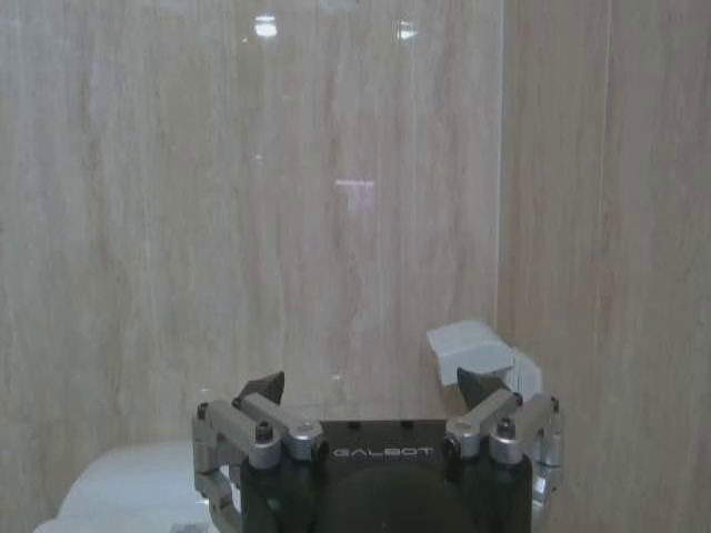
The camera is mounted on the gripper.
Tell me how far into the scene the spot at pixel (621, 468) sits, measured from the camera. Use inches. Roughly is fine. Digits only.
14
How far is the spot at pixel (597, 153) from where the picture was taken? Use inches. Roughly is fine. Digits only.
15
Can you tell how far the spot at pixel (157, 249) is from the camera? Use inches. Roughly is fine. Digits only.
23
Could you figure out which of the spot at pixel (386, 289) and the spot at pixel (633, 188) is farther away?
spot at pixel (386, 289)
